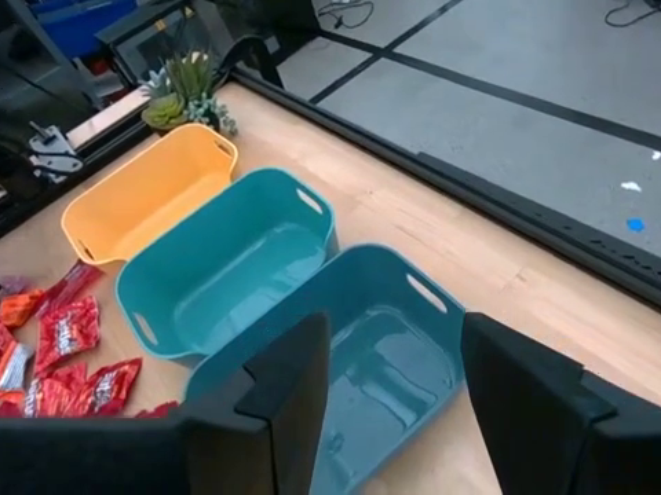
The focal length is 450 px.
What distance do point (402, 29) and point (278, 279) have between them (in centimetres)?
246.6

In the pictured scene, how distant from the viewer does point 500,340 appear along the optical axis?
8.6cm

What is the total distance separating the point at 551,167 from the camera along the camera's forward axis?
1.56 metres

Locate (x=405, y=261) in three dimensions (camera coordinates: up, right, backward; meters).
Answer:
(-0.012, 0.060, -0.350)

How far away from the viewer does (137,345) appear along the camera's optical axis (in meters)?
0.49

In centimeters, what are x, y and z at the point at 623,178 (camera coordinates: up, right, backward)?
(23.4, 98.8, -143.6)

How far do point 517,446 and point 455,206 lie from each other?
420 millimetres

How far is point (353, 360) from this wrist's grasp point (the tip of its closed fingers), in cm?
29.9

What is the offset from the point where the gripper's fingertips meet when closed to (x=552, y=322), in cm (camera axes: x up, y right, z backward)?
(-4.5, 17.2, -25.7)

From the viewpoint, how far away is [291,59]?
8.839 ft

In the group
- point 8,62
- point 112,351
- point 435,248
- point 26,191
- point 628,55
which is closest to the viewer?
point 435,248

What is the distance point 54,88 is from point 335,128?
9.354 feet

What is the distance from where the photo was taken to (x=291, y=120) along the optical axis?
679 mm

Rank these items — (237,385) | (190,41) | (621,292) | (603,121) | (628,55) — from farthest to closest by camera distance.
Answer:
(190,41) > (628,55) > (603,121) > (621,292) > (237,385)

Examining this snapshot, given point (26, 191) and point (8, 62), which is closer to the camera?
point (26, 191)

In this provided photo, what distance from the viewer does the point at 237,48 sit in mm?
800

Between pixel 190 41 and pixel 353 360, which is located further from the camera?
pixel 190 41

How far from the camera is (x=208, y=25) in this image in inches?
107.22

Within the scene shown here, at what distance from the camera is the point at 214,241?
19.37 inches

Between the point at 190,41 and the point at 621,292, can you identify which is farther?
the point at 190,41

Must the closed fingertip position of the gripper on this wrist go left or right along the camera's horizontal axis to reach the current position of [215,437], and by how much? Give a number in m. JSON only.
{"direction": "left", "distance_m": 0.027}

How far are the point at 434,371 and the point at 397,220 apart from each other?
182mm

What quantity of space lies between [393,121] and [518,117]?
538 mm

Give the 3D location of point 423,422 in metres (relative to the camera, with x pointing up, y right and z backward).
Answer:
(-0.124, 0.066, -0.309)

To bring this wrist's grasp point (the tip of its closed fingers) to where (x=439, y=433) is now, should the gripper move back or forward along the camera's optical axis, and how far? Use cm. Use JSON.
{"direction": "forward", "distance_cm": 23.2}

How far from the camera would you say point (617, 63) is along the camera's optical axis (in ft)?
5.89

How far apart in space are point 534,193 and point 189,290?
1.35 meters
